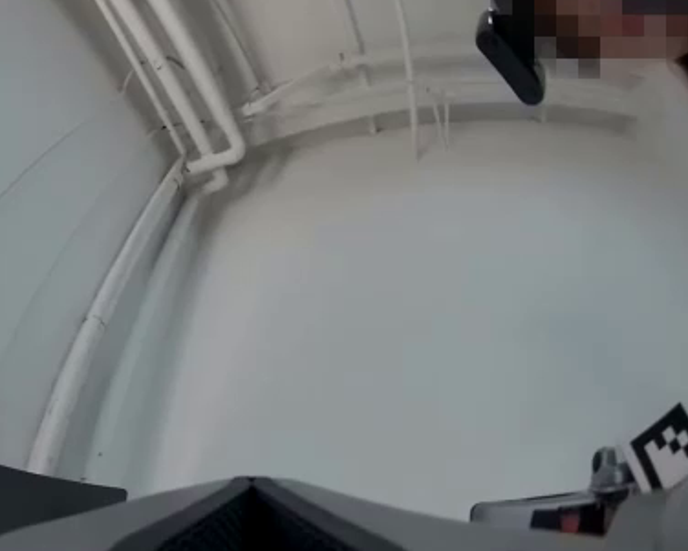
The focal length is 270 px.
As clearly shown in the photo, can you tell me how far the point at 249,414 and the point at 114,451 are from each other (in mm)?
608

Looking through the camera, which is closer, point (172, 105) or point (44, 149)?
point (44, 149)

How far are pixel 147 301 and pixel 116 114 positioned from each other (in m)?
1.008

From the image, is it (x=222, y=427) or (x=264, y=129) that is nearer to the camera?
(x=222, y=427)

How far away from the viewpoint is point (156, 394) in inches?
38.86

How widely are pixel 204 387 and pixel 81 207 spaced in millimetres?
938

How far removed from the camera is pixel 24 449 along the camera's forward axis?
34.4cm

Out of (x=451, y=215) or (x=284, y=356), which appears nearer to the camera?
(x=284, y=356)

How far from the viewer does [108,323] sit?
777mm

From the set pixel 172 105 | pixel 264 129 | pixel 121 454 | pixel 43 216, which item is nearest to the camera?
pixel 43 216

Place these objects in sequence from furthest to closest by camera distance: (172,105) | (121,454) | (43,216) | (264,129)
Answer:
(264,129) > (172,105) > (121,454) > (43,216)

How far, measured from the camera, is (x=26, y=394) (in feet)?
1.371

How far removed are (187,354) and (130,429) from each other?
0.448 meters

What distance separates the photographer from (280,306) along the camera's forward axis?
4.133 ft

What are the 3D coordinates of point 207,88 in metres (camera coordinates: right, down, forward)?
(-0.639, -1.045, 1.287)

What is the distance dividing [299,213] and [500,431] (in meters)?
1.486

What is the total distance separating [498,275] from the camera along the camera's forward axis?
1.248m

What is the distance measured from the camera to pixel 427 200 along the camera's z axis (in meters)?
1.634

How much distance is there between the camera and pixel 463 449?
0.805 metres

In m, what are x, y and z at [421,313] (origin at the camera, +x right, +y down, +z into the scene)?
(0.320, 0.148, 1.159)

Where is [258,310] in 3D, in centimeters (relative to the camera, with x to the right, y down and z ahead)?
(-39.6, 15.8, 125.7)

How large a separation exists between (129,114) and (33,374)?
1393 mm

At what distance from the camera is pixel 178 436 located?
0.854m
